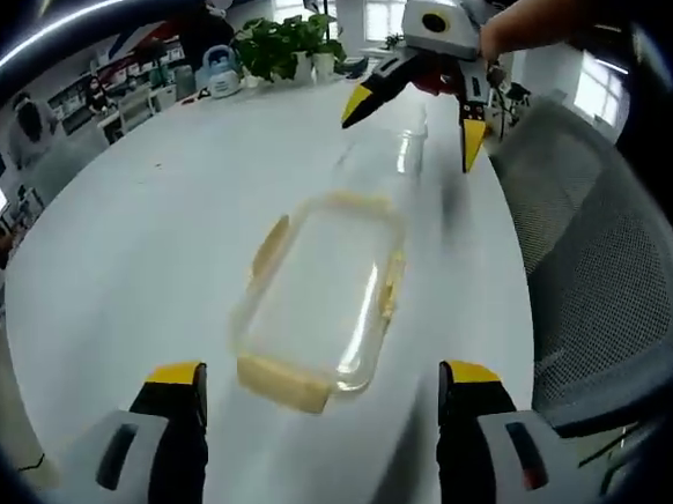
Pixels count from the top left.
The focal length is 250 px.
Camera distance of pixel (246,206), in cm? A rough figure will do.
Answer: Close to 26 cm.
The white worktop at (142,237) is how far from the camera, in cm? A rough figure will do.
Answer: Estimated at 23 cm.
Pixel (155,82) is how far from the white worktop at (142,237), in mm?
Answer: Looks like 4282 mm.
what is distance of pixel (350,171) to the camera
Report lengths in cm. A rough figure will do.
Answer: Somewhere near 30 cm.
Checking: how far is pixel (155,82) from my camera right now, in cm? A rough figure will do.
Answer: The depth is 234 cm.
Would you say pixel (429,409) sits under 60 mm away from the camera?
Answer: no
